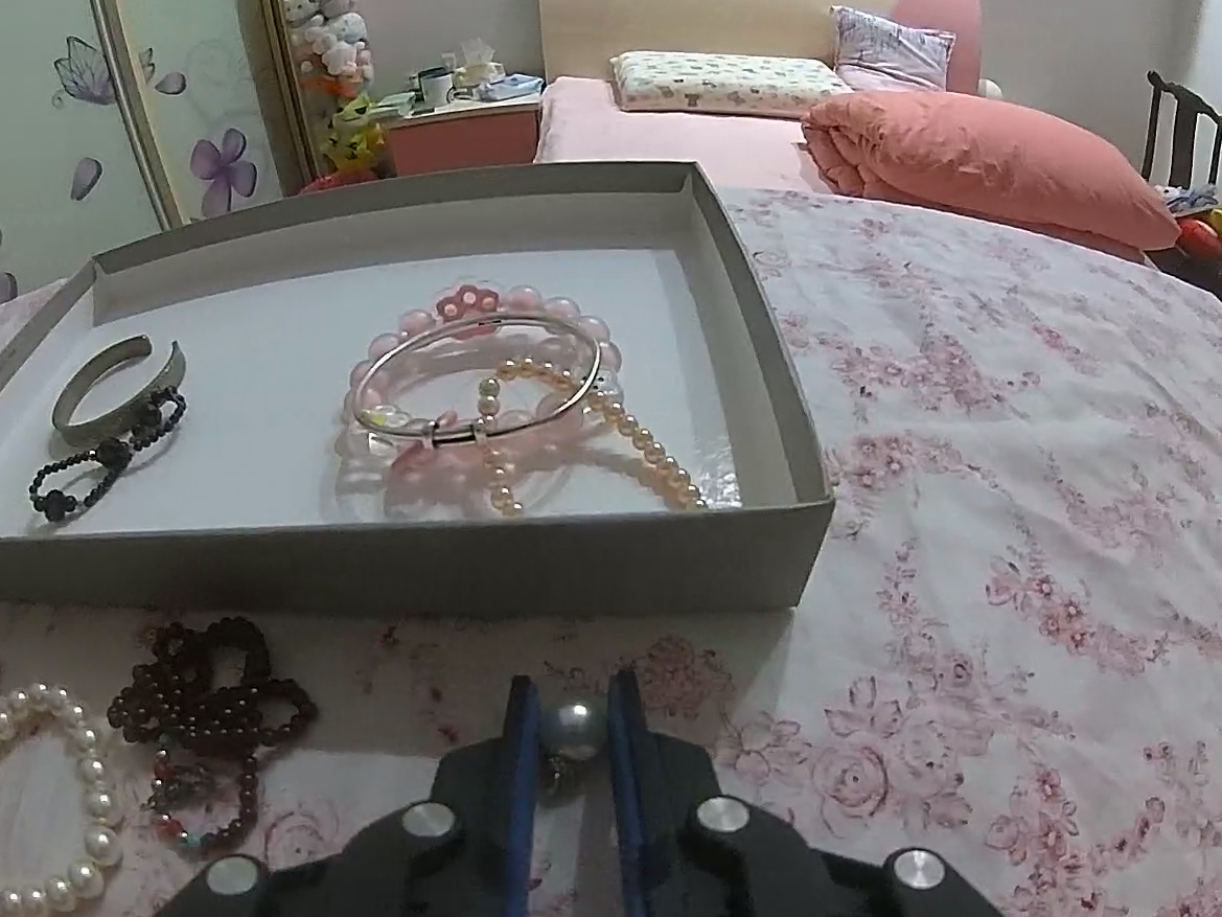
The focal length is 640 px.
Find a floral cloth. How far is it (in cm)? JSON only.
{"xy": [1096, 648], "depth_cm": 12.4}
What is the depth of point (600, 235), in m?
0.255
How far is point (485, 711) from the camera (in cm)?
12.9
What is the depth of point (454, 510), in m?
0.162
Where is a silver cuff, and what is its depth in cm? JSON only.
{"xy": [125, 350], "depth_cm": 22.9}
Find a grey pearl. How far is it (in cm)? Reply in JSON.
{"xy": [573, 728], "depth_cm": 11.6}
